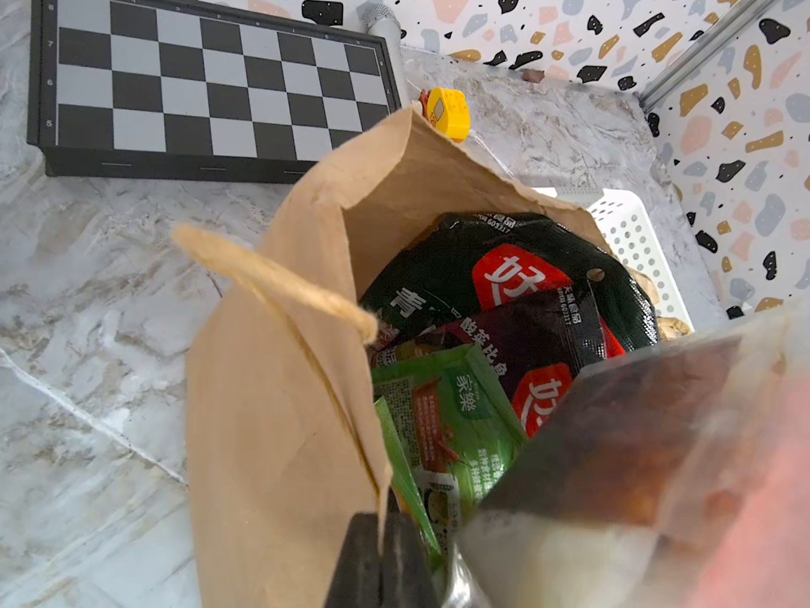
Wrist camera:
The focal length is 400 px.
Tell me which way, left or right, the TCP should go for the red logo near (509, 272). Tell me briefly. The answer is right.
How far is the chessboard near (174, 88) from the end of the gripper fingers in cm? A rough figure will do. Tell me briefly. Around 42 centimetres to the chessboard.
Would a 24 centimetres advance of the TCP along its approach vector fall short of the red logo near (509, 272)? nope
